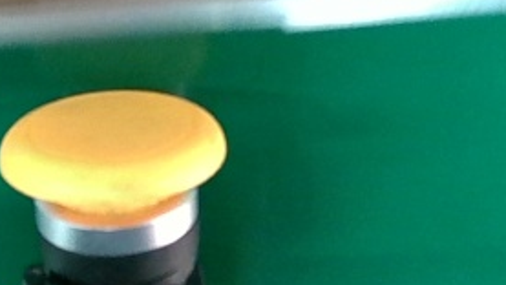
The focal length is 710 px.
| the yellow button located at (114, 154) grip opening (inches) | 1.6 |
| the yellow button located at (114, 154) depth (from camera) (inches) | 5.0 |
